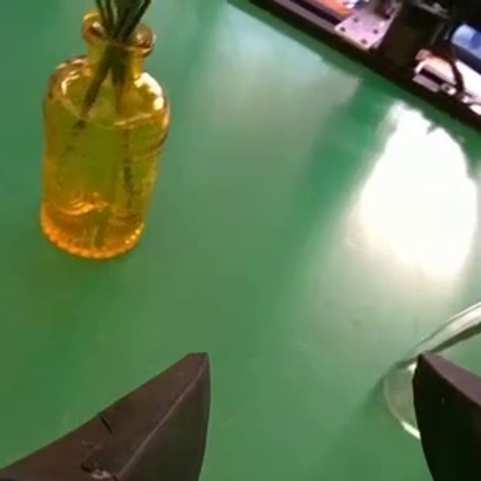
> How wide is the yellow bottle where the fingers would close on it?
1: 1.6 inches
2: 2.4 inches
2
